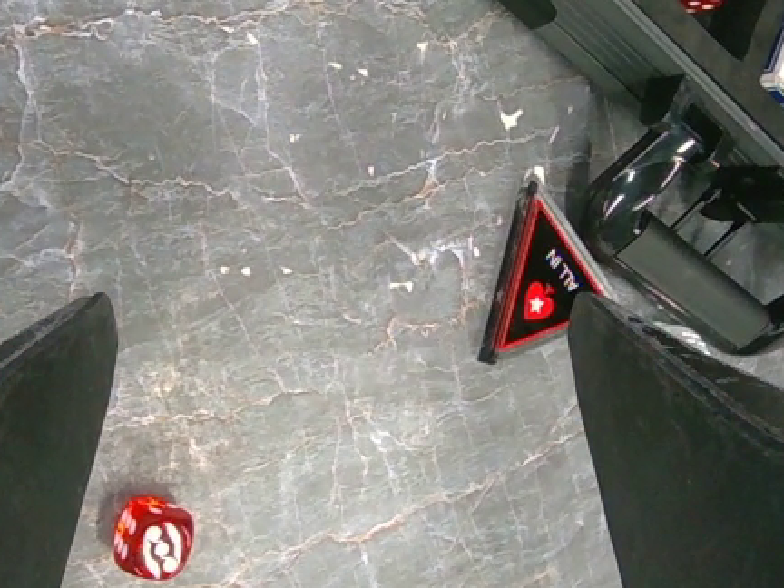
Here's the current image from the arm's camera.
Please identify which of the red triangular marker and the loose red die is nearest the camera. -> The loose red die.
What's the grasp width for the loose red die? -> 0.022 m.
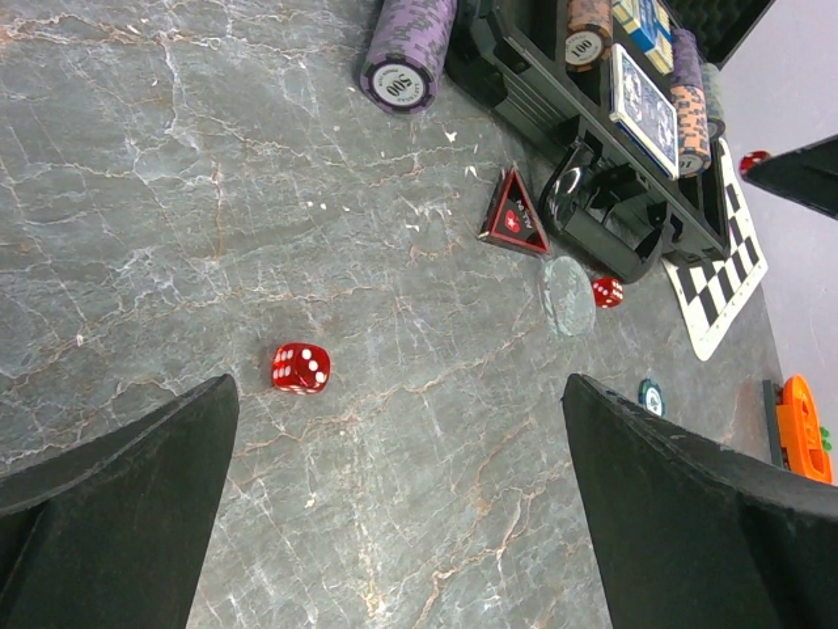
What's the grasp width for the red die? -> 0.024 m.
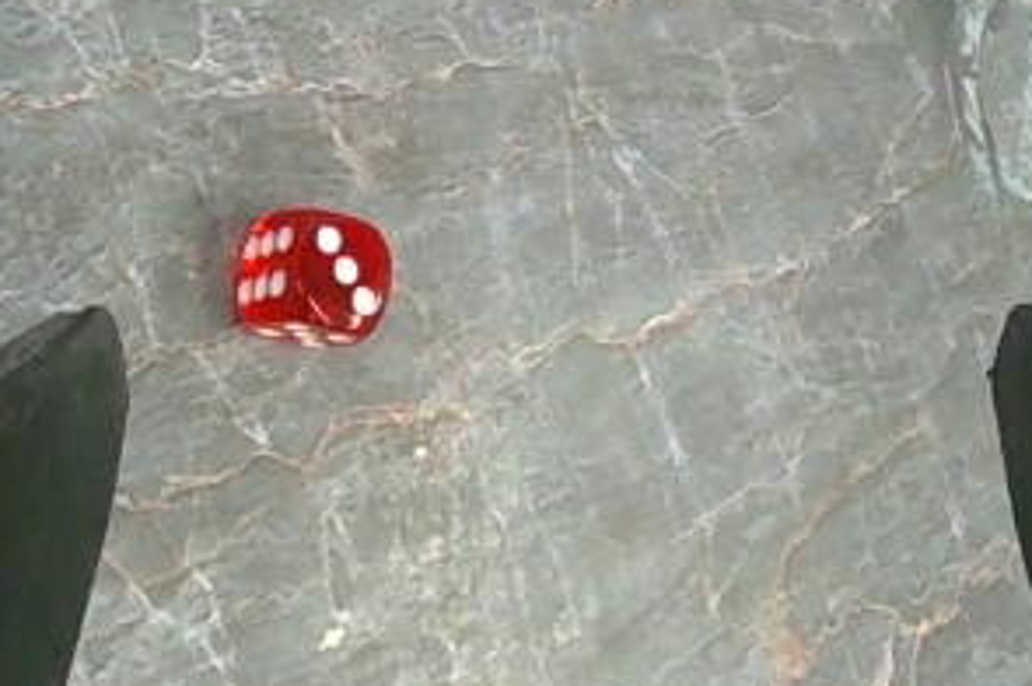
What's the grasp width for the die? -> 0.024 m.
